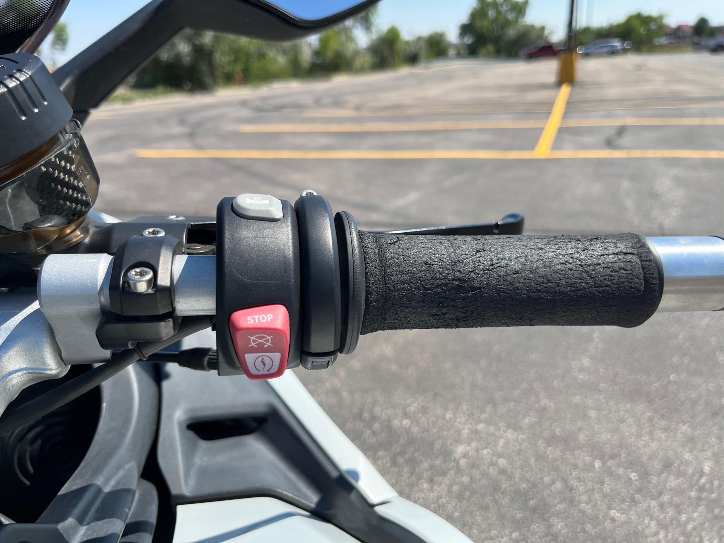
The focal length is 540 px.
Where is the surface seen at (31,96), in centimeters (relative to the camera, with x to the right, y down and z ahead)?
(-39, -21, 64)

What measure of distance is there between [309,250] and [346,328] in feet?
0.36

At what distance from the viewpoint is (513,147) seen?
8.68 meters

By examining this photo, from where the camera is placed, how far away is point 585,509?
2.12 m

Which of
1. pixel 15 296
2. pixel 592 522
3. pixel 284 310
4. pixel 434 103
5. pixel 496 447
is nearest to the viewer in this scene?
pixel 284 310

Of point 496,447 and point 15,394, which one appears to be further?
point 496,447

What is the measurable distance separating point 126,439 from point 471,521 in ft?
4.97

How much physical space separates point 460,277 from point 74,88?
888 mm

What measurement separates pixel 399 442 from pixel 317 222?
6.92 ft

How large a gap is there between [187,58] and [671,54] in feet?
134

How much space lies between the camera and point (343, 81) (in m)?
28.6

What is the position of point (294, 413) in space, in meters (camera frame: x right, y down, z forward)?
(-0.17, 0.35, 1.33)

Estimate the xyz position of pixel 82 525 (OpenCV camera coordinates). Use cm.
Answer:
(-48, 43, 92)

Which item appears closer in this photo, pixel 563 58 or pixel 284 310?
pixel 284 310

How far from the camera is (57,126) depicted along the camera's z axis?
68cm

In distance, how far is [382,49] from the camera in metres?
43.1

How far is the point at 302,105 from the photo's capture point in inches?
619

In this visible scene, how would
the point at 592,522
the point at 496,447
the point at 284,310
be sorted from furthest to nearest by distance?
the point at 496,447 → the point at 592,522 → the point at 284,310

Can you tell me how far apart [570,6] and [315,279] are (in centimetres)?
1991

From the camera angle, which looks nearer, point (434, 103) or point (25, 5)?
point (25, 5)

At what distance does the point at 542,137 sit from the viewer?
9367mm

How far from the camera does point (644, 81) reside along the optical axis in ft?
59.6

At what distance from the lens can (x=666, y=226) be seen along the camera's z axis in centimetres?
512
